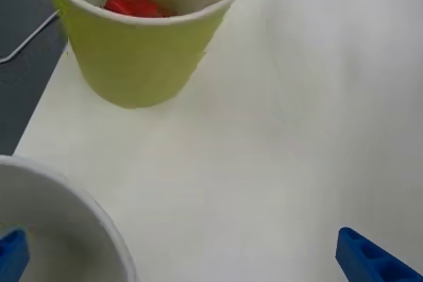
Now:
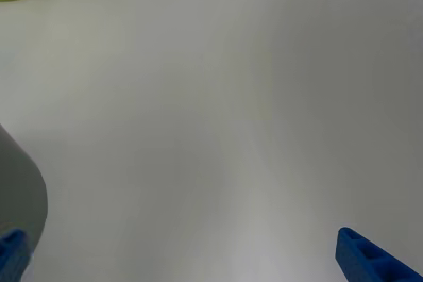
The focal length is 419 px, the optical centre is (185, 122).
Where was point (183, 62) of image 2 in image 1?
[260, 224]
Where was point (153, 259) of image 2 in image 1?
out of view
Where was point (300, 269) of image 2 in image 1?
out of view
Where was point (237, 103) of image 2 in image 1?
out of view
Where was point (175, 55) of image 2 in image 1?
[255, 215]
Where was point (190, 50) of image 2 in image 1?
[269, 215]
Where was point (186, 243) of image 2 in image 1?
out of view
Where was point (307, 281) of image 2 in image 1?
out of view
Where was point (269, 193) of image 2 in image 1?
out of view
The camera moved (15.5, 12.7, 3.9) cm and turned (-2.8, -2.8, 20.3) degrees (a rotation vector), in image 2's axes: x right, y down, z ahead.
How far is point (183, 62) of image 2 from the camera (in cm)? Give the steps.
Same point in image 1: (260, 224)
Lens distortion: small
With the camera's turn undone = (260, 224) rotated by (2.8, 2.8, -20.3) degrees = (308, 168)
Shift in x = 308 - 183 = 125 px
Pixels from centre = 308 - 185 = 123 px
Depth = (focal length * move right - pixels from centre * move ahead) / shift = (419 * 15.5 - 123 * 3.9) / 125 = (6494.5 - 479.7) / 125 = 6014.8 / 125 = 48.1 cm
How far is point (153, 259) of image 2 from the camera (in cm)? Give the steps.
Same point in image 1: out of view, so can't triangulate
Estimated depth ~ 40.5 cm
